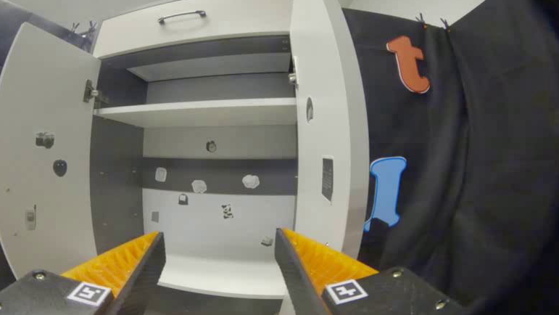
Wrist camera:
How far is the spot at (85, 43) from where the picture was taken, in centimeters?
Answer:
I'd estimate 67.6 centimeters.
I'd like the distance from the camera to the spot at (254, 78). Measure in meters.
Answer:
Estimated at 0.667 meters.
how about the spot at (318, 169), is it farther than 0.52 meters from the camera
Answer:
No
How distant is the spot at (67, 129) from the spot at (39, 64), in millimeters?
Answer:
Close to 174 millimeters.
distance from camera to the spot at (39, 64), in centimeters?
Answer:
Estimated at 22.1 centimeters.
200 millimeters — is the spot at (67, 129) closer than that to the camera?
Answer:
No
